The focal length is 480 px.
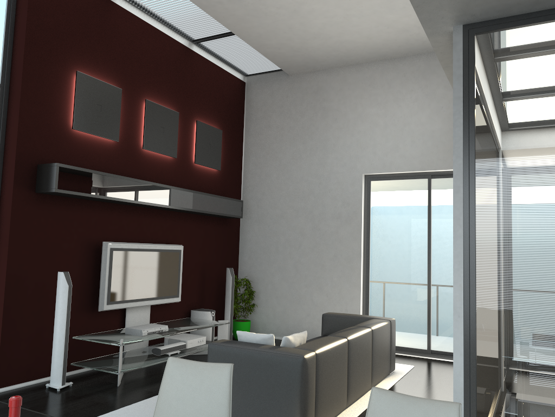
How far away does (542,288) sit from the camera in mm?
2319

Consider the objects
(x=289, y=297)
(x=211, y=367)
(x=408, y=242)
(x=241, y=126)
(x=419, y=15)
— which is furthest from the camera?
(x=241, y=126)

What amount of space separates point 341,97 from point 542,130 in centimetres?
568

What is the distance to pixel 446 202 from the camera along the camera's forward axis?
7.05 metres

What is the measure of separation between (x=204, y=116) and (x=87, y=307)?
3.50 metres

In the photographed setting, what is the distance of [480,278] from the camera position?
2.45m

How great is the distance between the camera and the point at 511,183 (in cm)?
243

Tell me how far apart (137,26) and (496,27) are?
16.8ft

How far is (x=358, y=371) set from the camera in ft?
15.5

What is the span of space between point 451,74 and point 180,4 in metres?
4.23

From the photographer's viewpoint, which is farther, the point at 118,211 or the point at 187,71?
the point at 187,71

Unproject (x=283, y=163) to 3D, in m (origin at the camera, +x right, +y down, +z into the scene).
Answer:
(0.11, -0.78, 8.26)

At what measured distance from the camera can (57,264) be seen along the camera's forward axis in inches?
208

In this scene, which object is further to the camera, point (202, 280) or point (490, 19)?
point (202, 280)

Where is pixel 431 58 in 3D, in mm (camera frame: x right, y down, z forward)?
(2317, -2244, 7223)

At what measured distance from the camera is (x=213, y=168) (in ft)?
25.6

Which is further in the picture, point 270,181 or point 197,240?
point 270,181

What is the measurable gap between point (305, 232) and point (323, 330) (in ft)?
6.83

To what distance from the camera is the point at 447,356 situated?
6.82 metres

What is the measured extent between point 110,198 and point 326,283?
3681mm

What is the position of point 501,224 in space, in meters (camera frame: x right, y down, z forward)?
(1.13, 0.08, 2.43)

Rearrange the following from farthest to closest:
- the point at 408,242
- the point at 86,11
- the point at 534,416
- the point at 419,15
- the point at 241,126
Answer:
1. the point at 241,126
2. the point at 408,242
3. the point at 86,11
4. the point at 419,15
5. the point at 534,416

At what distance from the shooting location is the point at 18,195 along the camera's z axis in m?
4.89
